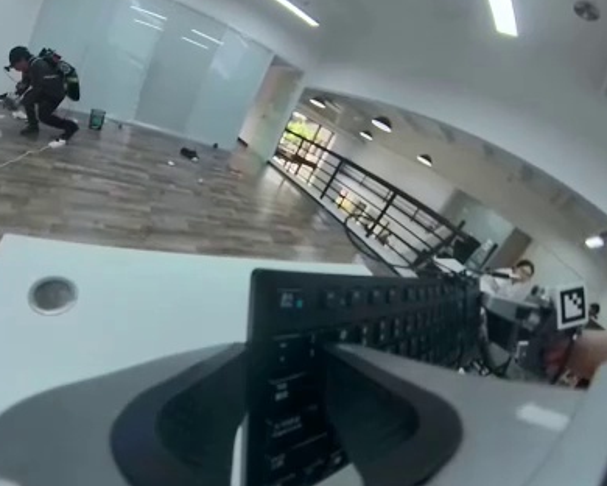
Check whether the distance from the camera to pixel (388, 212) exceeds 2 m.
A. Yes B. No
A

Check whether the distance from the camera to pixel (265, 190) exceeds 5 m.
A. Yes B. No
B

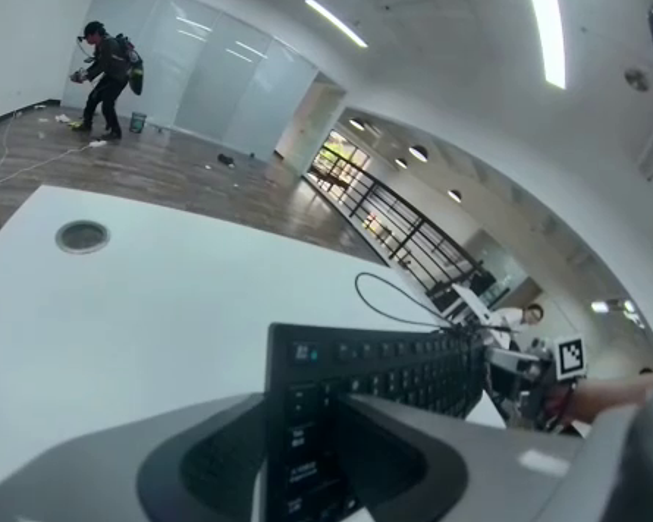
Check whether the distance from the camera to pixel (347, 245) exceeds 5.8 m.
A. No B. Yes
A

Check whether the distance from the camera to pixel (392, 109) exceeds 2 m.
A. Yes B. No
A

